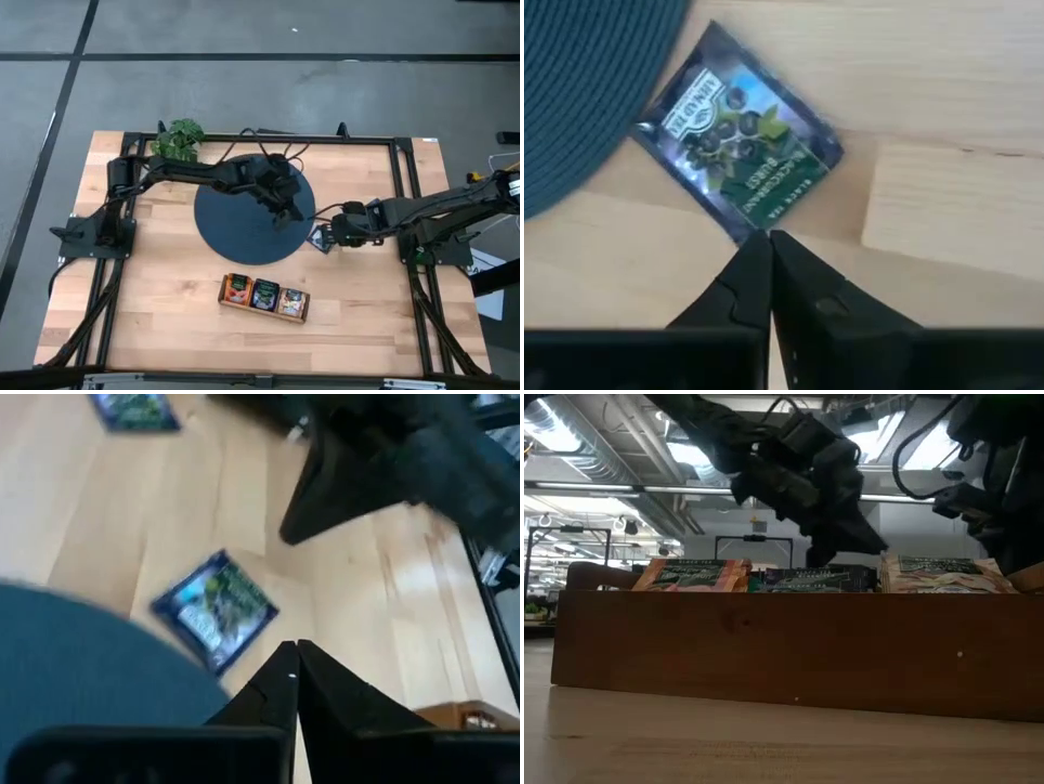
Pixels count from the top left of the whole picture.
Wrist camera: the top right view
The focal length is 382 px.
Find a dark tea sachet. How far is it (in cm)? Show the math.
Position in the image: (738, 143)
Edge pixels: (674, 75), (798, 199)
Size in the image = sqrt((798 - 674)**2 + (199 - 75)**2) = 175 px
Actual size ~ 7.4 cm
Distance = focal length * actual size / size in the image = 382 * 7.4 / 175 = 16.2 cm
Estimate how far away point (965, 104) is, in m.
0.133
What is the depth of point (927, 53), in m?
0.133
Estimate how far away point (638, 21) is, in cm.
16.4
